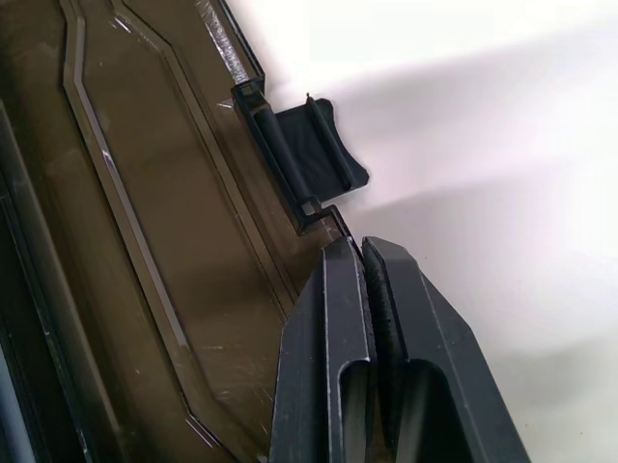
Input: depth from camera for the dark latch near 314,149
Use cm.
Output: It's 10.8 cm away.
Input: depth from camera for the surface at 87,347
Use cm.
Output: It's 9.6 cm away.
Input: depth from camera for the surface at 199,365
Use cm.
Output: It's 9.6 cm away.
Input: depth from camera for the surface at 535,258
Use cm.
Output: It's 11.3 cm away.
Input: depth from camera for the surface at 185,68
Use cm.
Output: It's 12.3 cm away.
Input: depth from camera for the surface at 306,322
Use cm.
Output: It's 6.7 cm away.
